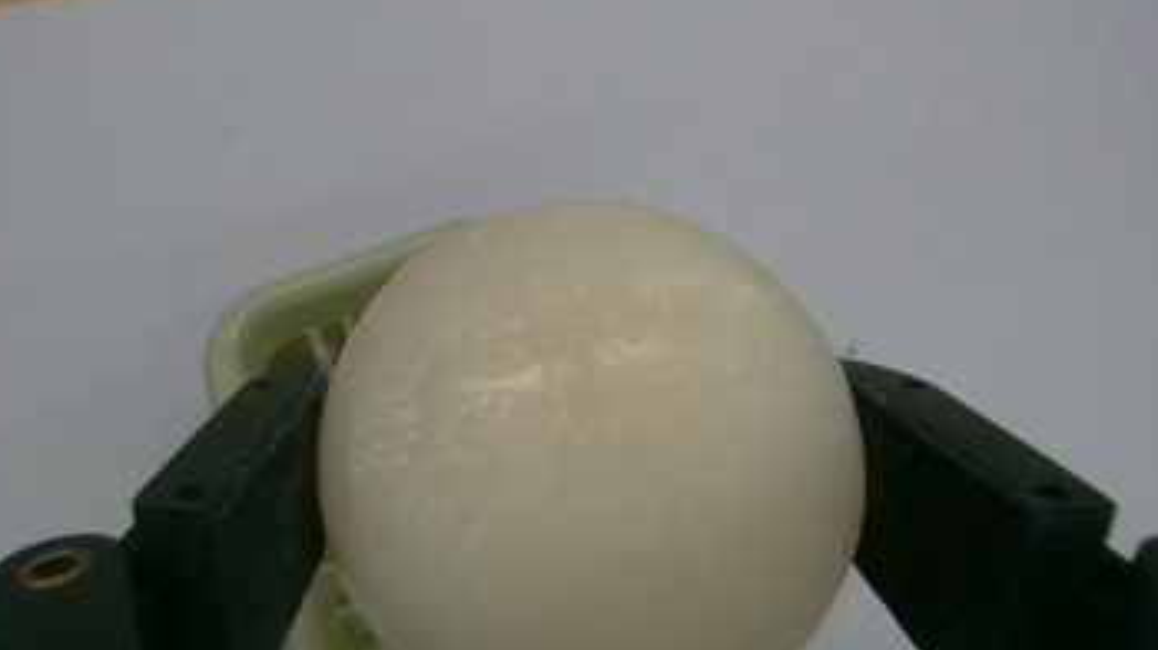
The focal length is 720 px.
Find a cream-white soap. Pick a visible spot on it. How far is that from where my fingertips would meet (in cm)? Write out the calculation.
Where the fingertips would meet: pixel (562, 413), depth: about 11.4 cm
Cream-white soap: pixel (592, 446), depth: about 7.5 cm
Forward = object depth - fingertip depth = 7.5 - 11.4 = -3.9 cm
Right of the fingertips: about 0.0 cm
Down from the fingertips: about 0.1 cm
Straight-line distance = sqrt(forward^2 + right^2 + down^2) = sqrt((-3.9)^2 + 0.0^2 + 0.1^2) = 3.9 cm
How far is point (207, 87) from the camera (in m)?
0.240
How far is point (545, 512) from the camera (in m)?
0.074
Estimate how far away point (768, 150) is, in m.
0.235
